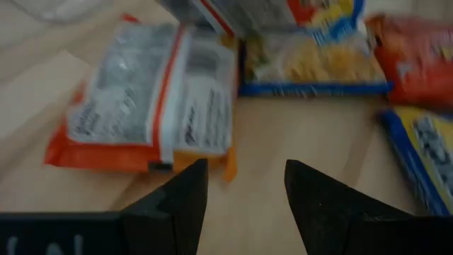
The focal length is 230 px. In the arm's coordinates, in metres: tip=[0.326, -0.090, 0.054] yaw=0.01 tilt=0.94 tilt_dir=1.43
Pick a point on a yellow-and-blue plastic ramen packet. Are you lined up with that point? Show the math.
Yellow-and-blue plastic ramen packet: at (419, 128)
Going straight down, the gripper lands at: (223, 206)
Error right in the picture ≈ 0.158 m
Error up in the picture ≈ 0.059 m
Picture right, in the arm's axes = (cos(yaw), sin(yaw)) = (cos(0.01), sin(0.01)) = (1.000, 0.010)
Picture up, in the arm's axes = (-sin(yaw), cos(yaw)) = (-0.010, 1.000)
Move = error right · picture right + error up · picture up = 0.158 · (1.000, 0.010) + 0.059 · (-0.010, 1.000) = (0.157, 0.061) m
Target = tip + move = (0.326, -0.090) + (0.157, 0.061) = (0.483, -0.029) m
Length of the move = √(0.157² + 0.061²) = 0.168 m
Lined up (within 0.02 m)? 0.168 ≥ 0.02, so no
